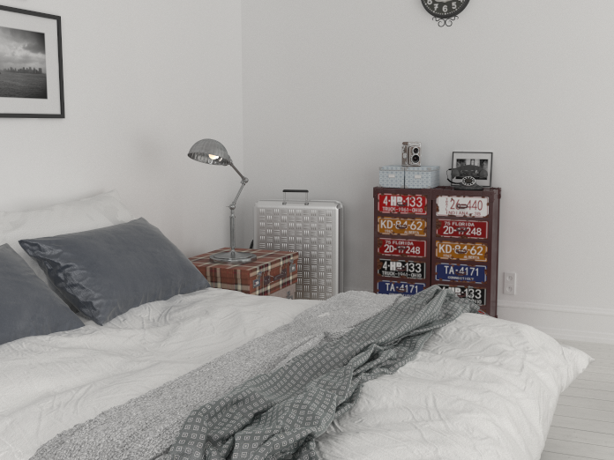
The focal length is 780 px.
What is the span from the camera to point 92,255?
3.22 m

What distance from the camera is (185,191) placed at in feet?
16.1

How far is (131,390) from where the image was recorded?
2.31m

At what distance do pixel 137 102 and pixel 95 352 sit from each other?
6.73 feet

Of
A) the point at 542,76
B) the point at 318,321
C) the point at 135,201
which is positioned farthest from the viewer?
the point at 542,76

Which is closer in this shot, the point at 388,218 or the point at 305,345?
the point at 305,345

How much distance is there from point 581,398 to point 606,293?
3.71 ft

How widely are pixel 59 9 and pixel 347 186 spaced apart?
2.24 metres

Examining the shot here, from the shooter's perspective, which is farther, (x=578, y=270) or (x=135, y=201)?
(x=578, y=270)

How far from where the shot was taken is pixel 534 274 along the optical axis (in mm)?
4879

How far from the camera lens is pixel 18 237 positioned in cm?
326

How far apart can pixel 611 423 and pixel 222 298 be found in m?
1.82

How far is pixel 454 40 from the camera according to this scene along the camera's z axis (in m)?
4.89

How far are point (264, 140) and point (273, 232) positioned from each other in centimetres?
71

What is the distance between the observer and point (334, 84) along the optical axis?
17.2 ft

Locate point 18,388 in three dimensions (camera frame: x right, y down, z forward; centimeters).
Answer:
(-86, 47, 235)

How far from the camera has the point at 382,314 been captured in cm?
310

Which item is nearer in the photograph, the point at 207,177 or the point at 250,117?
the point at 207,177

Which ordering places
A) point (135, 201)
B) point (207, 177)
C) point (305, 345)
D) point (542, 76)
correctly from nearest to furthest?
point (305, 345), point (135, 201), point (542, 76), point (207, 177)

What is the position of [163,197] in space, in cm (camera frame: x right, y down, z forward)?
(-85, -19, 468)

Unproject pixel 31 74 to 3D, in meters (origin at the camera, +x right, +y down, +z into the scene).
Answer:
(-1.27, -0.72, 3.61)

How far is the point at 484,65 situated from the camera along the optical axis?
4.84 metres

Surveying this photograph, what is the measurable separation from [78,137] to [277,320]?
157 cm
